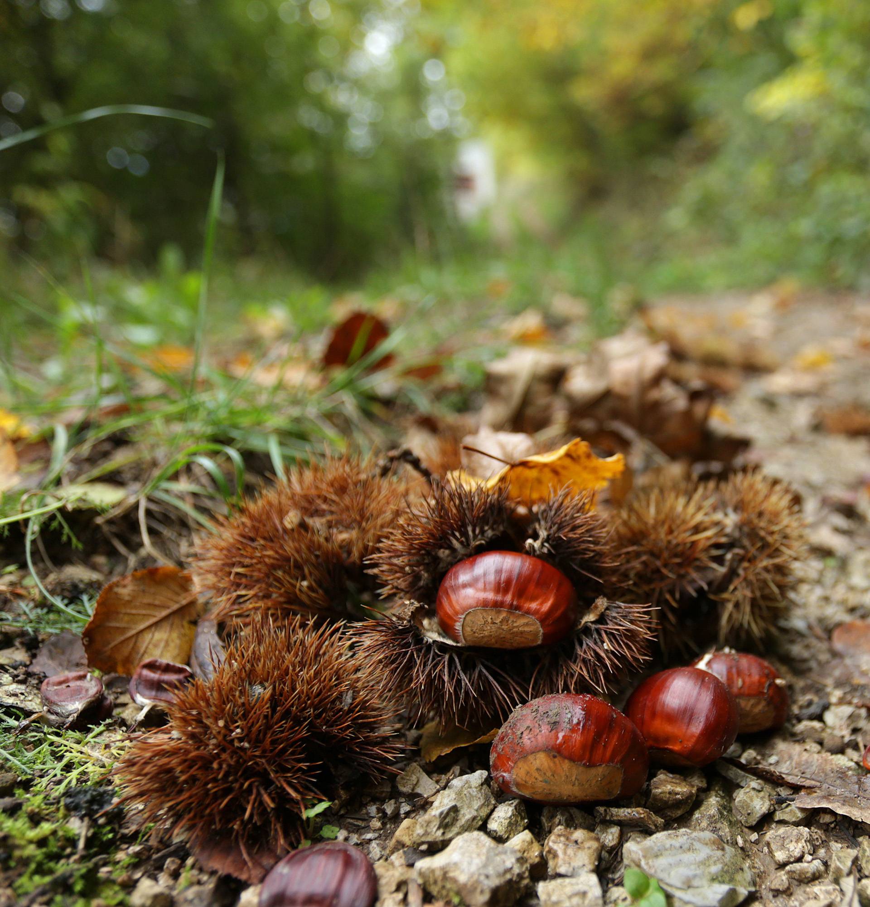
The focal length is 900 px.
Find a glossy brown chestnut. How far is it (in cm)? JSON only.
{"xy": [569, 751], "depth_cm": 17.0}
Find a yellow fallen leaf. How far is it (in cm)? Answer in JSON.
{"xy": [551, 472], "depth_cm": 21.4}
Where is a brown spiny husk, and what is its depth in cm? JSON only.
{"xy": [505, 671], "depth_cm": 19.2}
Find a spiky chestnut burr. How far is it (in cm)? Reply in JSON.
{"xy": [492, 667], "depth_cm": 19.0}
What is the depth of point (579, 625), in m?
0.192
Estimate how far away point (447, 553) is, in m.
0.197
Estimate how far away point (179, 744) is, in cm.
16.8
